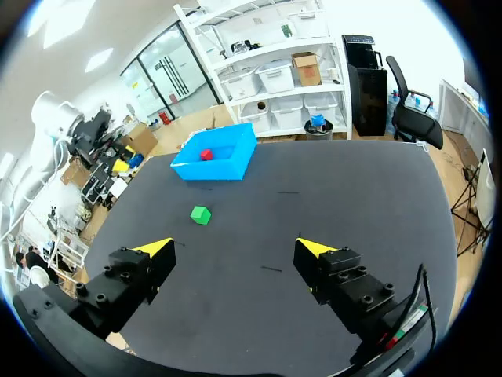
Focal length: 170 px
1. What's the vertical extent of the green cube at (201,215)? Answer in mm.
28 mm.
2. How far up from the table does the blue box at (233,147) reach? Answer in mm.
72 mm.
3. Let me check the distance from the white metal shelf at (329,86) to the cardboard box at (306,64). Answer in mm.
259 mm.
